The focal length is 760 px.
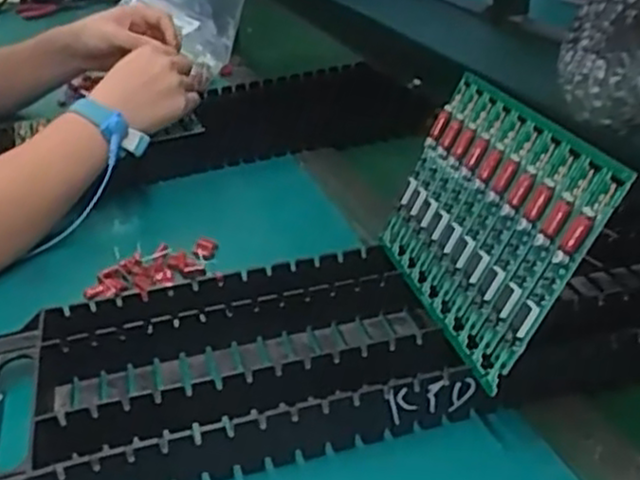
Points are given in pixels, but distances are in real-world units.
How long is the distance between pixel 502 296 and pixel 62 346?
0.242 m

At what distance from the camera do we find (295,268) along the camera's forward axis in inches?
18.85

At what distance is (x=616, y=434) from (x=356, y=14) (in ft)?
3.268

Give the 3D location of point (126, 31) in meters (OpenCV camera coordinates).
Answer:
(-0.194, -0.208, 0.757)

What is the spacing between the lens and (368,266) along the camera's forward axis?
1.551ft

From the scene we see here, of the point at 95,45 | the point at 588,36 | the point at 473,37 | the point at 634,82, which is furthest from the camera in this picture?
the point at 473,37

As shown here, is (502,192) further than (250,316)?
No

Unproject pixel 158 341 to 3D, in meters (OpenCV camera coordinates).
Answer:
(-0.094, 0.059, 0.439)

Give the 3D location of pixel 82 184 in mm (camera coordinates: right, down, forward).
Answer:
(-194, -45, 615)

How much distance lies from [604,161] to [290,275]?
0.678ft

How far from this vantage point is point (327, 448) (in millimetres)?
377

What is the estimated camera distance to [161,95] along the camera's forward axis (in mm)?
660

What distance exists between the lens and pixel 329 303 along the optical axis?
455 millimetres

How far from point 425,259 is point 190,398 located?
159 mm

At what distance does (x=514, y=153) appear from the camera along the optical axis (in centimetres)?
39.9

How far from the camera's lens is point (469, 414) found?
1.289ft

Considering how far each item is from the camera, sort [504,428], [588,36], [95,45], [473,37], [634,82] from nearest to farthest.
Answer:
1. [504,428]
2. [634,82]
3. [588,36]
4. [95,45]
5. [473,37]

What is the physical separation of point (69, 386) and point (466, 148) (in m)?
0.265

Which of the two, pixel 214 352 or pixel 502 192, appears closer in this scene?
pixel 502 192

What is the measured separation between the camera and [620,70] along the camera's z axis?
1.861 feet

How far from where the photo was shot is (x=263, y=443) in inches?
14.38

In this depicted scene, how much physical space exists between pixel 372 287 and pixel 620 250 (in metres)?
0.171

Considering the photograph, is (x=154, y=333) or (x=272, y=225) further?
(x=272, y=225)
